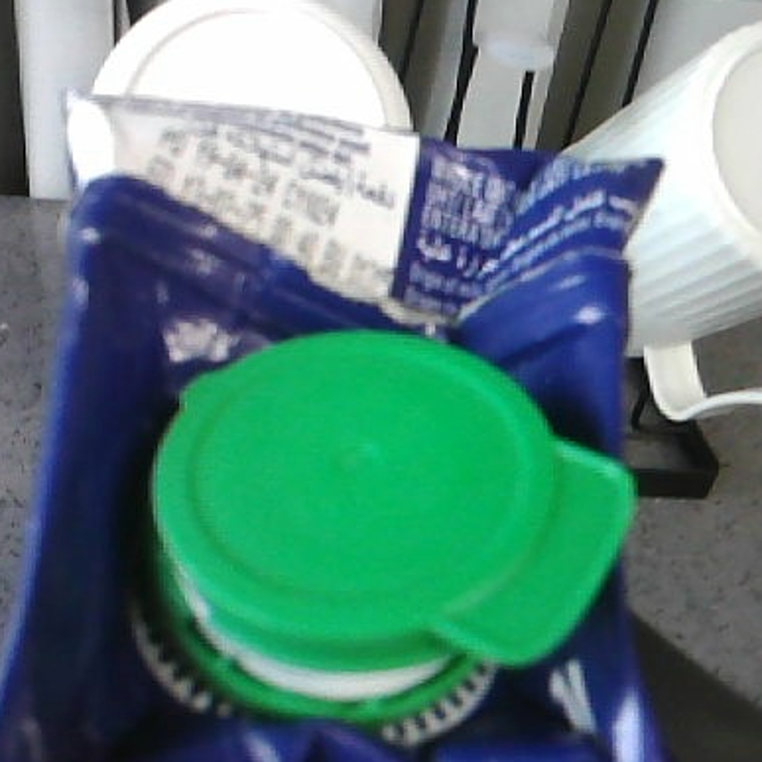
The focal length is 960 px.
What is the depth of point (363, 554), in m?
0.070
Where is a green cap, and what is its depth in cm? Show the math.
Position in the image: (371, 505)
Edges: (153, 481), (625, 531)
Apparent size = √((625 - 153)² + (531 - 481)²) = 475 px
Physical size ≈ 3.5 cm
Distance = focal length · physical size / apparent size = 960 · 3.5 / 475 = 7.1 cm
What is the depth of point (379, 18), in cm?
41.8
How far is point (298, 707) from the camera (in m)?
0.072
